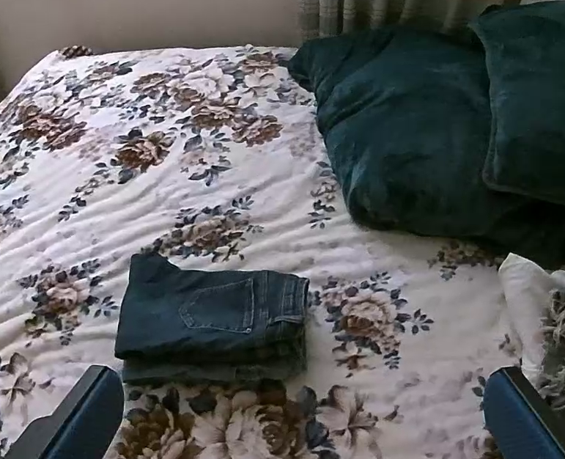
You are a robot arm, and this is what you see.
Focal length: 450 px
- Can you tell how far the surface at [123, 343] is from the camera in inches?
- ~27.2 in
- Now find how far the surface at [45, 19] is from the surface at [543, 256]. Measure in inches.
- ~86.0 in
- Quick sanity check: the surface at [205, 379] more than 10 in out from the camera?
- yes
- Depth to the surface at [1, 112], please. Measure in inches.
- ~54.0 in
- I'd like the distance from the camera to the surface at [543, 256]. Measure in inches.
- ~33.6 in
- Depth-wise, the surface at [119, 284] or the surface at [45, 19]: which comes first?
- the surface at [119, 284]
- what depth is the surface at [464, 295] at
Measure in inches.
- ~32.8 in
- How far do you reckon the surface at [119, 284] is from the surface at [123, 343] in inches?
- ~7.5 in
